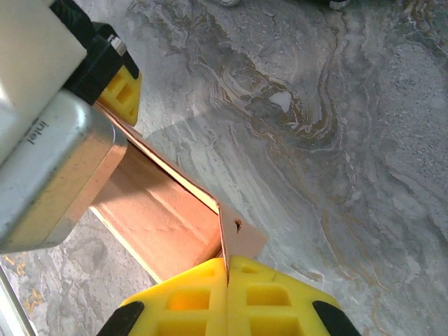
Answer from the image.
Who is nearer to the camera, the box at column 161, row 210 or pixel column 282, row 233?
box at column 161, row 210
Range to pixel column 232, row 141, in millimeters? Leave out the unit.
247
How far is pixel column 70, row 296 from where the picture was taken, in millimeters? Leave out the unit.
229
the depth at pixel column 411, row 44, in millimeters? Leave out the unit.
245
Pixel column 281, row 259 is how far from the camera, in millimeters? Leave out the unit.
209
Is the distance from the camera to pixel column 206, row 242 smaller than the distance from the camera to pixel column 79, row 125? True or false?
false
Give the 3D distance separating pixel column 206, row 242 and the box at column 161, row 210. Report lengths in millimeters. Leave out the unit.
26
